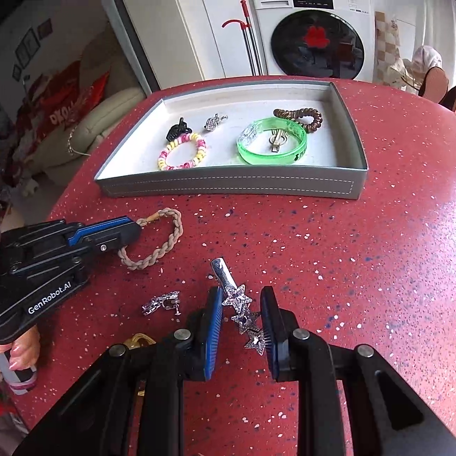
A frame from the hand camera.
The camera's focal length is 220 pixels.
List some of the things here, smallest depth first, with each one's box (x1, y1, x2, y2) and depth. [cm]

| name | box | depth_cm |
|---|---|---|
| silver star hair clip | [211, 258, 265, 355] | 11.9 |
| gray shallow box | [95, 81, 368, 199] | 19.2 |
| green bracelet | [237, 117, 307, 165] | 22.1 |
| colorful beaded bracelet | [158, 133, 207, 171] | 22.8 |
| brown spiral hair tie | [273, 108, 323, 133] | 23.1 |
| black hair claw | [166, 117, 192, 142] | 26.0 |
| red pillow | [65, 71, 109, 127] | 91.0 |

